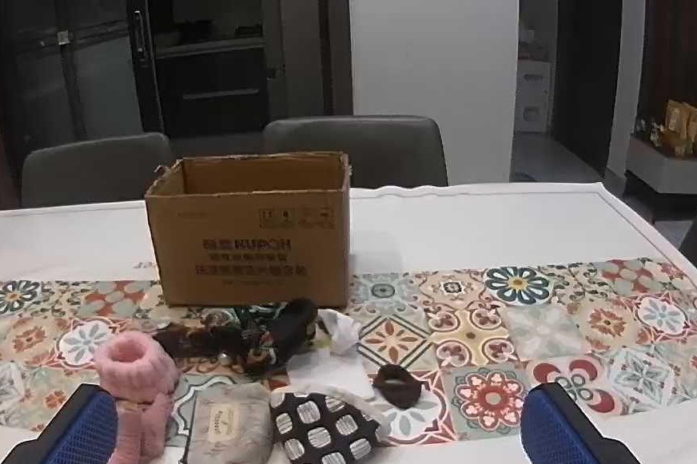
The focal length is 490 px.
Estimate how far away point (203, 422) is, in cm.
42.8
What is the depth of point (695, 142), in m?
2.056
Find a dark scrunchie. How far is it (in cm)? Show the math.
Position in the image: (395, 384)
Edge pixels: (377, 371), (419, 403)
Span in pixels = √((419 − 377)² + (403 − 371)²) = 53 px
True span ≈ 5.2 cm
Distance from the camera = focal length × true span / span in pixels = 490 × 5.2 / 53 = 48.1 cm
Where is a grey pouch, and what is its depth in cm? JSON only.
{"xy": [228, 429], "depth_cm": 41.8}
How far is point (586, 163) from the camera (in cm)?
307.9
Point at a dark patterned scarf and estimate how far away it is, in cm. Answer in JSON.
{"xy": [254, 331], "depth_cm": 50.4}
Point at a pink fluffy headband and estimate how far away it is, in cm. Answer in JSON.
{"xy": [134, 366], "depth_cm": 44.2}
